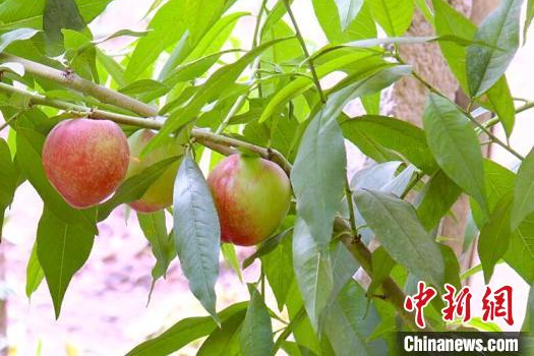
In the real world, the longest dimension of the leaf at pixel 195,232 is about 11 centimetres.
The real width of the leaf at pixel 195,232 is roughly 3 centimetres.
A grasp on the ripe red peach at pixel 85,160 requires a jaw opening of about 6 centimetres.
